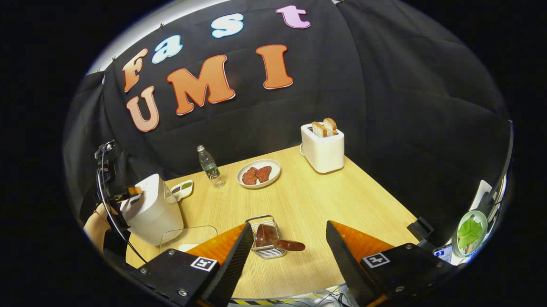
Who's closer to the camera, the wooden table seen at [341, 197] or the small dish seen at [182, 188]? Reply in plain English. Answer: Of the small dish seen at [182, 188] and the wooden table seen at [341, 197], the one nearer the lens is the wooden table.
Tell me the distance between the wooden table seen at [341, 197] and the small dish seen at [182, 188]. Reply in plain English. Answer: The real-world distance between the wooden table seen at [341, 197] and the small dish seen at [182, 188] is approximately 74.4 cm.
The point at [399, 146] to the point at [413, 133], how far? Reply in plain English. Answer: Straight-line distance, the point at [399, 146] to the point at [413, 133]: 13.9 cm.
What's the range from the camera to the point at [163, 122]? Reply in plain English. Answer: The point at [163, 122] lies at roughly 75.7 cm from the camera.
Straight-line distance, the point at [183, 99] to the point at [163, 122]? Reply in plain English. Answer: Straight-line distance, the point at [183, 99] to the point at [163, 122]: 22.3 cm.
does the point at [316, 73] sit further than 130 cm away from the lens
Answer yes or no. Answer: no
